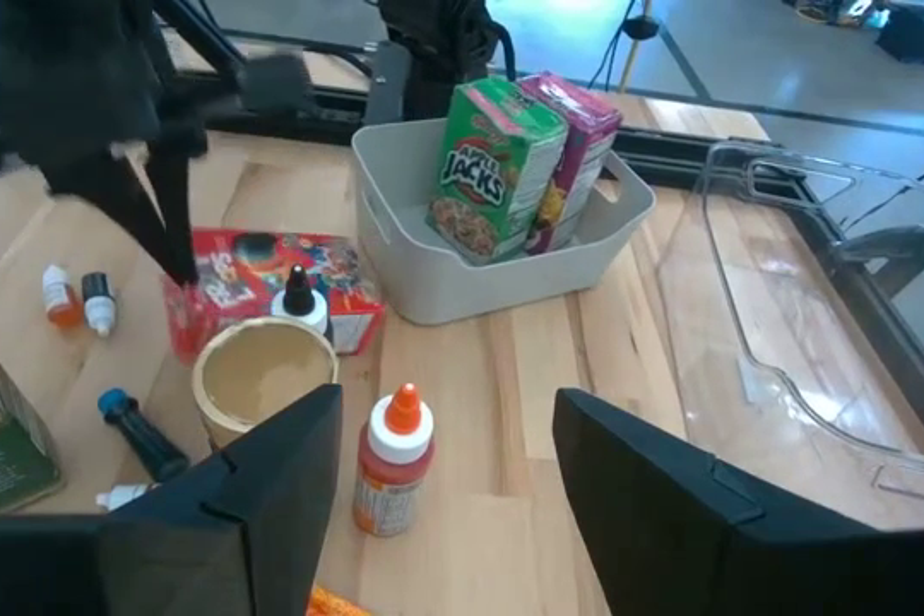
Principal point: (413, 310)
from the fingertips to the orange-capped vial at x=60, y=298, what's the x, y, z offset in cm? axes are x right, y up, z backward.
(-23.4, 2.7, -24.6)
